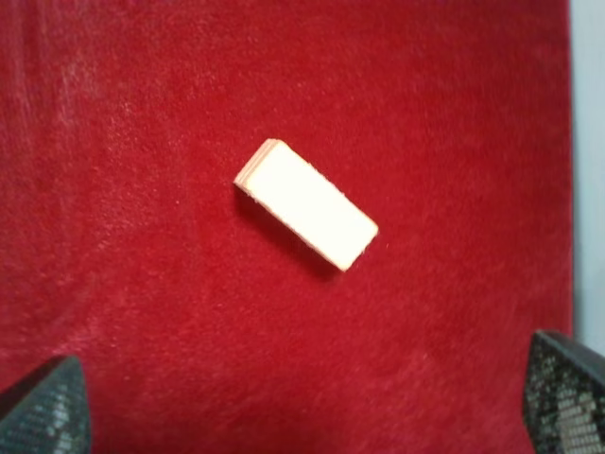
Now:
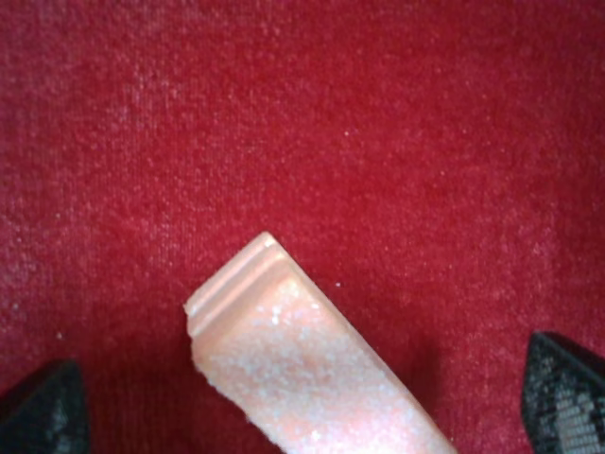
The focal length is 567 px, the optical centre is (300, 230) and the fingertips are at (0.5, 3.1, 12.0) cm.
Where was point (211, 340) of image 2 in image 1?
[247, 178]
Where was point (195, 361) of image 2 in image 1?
[241, 188]
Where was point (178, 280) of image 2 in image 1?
[228, 170]
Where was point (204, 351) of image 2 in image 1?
[244, 183]
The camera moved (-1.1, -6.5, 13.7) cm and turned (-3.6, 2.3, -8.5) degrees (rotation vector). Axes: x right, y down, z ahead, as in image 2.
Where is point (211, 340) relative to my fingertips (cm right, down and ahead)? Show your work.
Match in image 1: (247, 178)
Lens distortion: small
With the camera's turn undone = (247, 178) rotated by (3.6, -2.3, 8.5) degrees = (235, 133)
Parallax in y = 133 - 340 = -207 px
Pixels from centre = 133 - 230 = -97 px
Depth = (focal length × move down - pixels from centre × move ahead) / parallax = (567 × (-6.5) - (-97) × 13.7) / (-207) = (-3685.5 - (-1328.9)) / (-207) = -2356.6 / (-207) = 11.4 cm
Right of the camera = (x - centre x) × depth / focal length = (211 - 300) × 11.4 / 567 = -1.8 cm
Down from the camera = (y - centre y) × depth / focal length = (340 - 230) × 11.4 / 567 = 2.2 cm
Offset = (right, down, depth) - fingertips = (-1.8, 2.2, 11.4) - (0.5, 3.1, 12.0) = (-2.3, -0.9, -0.6) cm
Between the fingers? maybe
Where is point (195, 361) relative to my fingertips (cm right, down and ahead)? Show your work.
Match in image 1: (241, 188)
Lens distortion: small
With the camera's turn undone = (241, 188) rotated by (3.6, -2.3, 8.5) degrees = (227, 142)
Parallax in y = 142 - 361 = -219 px
Pixels from centre = 142 - 230 = -88 px
Depth = (focal length × move down - pixels from centre × move ahead) / parallax = (567 × (-6.5) - (-88) × 13.7) / (-219) = (-3685.5 - (-1205.6)) / (-219) = -2479.9 / (-219) = 11.3 cm
Right of the camera = (x - centre x) × depth / focal length = (195 - 300) × 11.3 / 567 = -2.1 cm
Down from the camera = (y - centre y) × depth / focal length = (361 - 230) × 11.3 / 567 = 2.6 cm
Offset = (right, down, depth) - fingertips = (-2.1, 2.6, 11.3) - (0.5, 3.1, 12.0) = (-2.6, -0.5, -0.7) cm
Between the fingers? maybe
